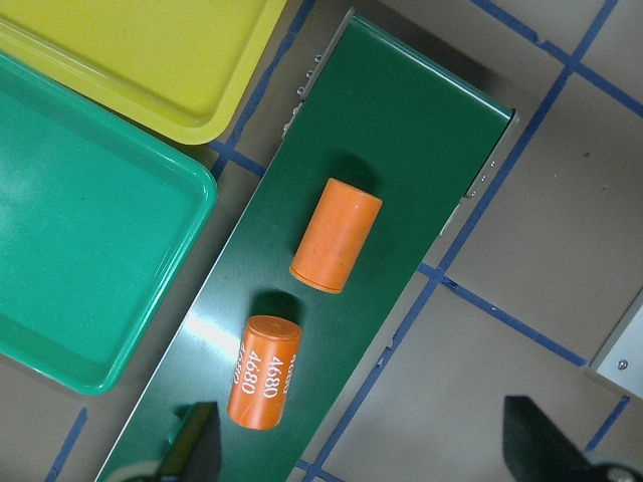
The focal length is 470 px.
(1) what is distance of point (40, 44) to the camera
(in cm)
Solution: approx. 40.9 cm
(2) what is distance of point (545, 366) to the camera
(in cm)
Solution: approx. 48.3 cm
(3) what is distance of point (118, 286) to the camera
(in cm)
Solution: approx. 45.7 cm
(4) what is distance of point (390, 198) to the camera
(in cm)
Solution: approx. 38.1 cm
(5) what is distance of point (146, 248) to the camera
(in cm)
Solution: approx. 45.2 cm
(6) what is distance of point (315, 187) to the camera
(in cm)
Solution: approx. 37.9 cm
